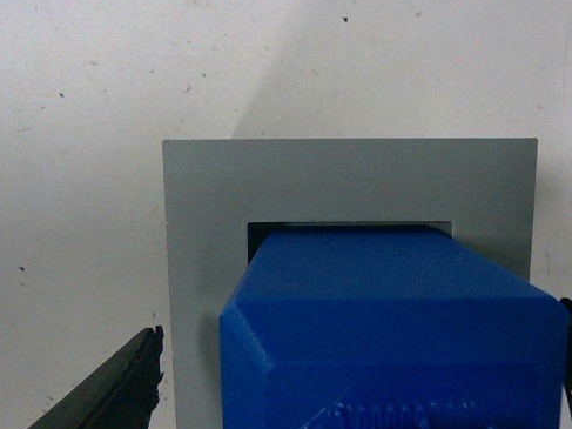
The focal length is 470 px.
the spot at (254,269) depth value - 87 mm
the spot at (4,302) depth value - 202 mm
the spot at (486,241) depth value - 114 mm
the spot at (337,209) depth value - 115 mm
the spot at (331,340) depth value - 65 mm
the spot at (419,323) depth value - 66 mm
